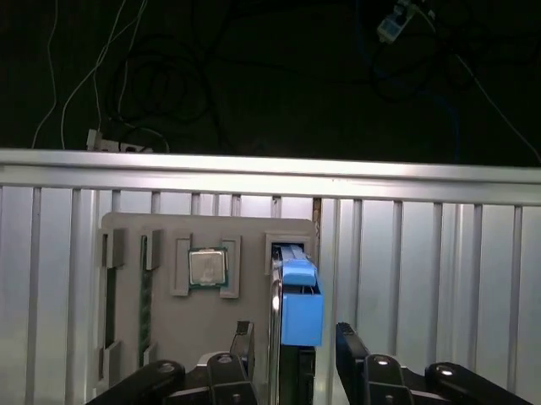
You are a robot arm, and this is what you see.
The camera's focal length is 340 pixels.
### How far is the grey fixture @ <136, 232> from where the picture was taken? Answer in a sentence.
In camera coordinates, the grey fixture @ <136, 232> has a depth of 32.1cm.

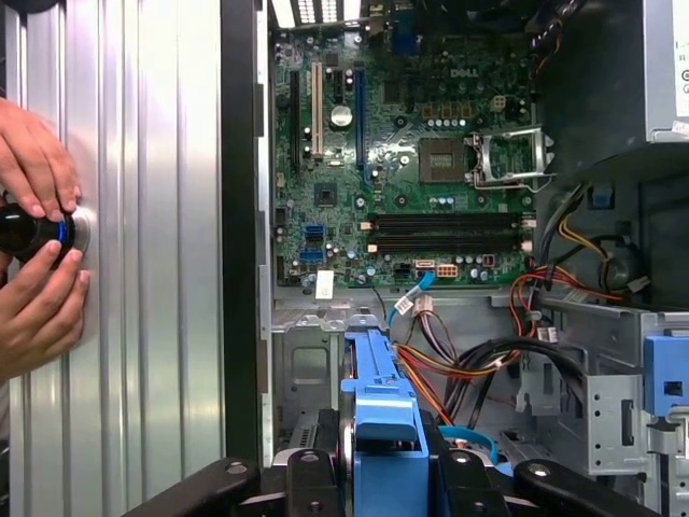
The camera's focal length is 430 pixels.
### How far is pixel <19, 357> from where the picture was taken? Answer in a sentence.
In camera coordinates, pixel <19, 357> has a depth of 38.9cm.

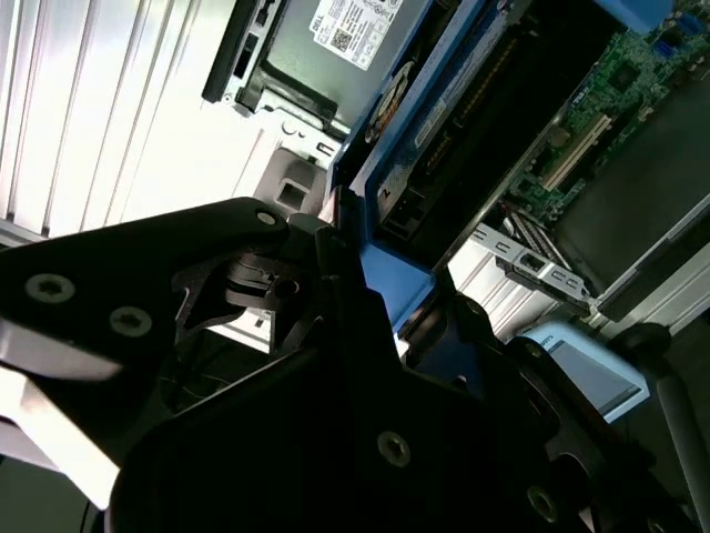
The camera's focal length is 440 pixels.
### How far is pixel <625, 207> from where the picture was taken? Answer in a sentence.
In camera coordinates, pixel <625, 207> has a depth of 39.2cm.

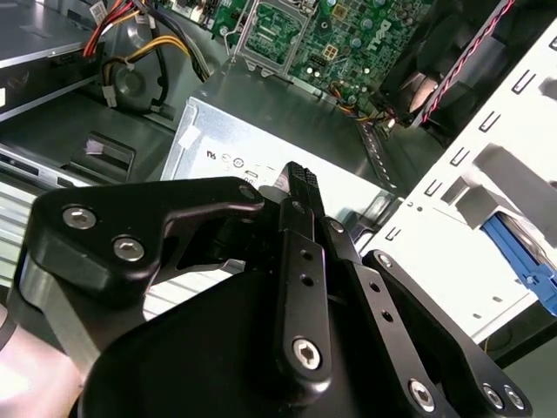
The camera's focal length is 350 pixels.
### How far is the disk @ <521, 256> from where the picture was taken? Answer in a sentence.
In camera coordinates, the disk @ <521, 256> has a depth of 30.8cm.

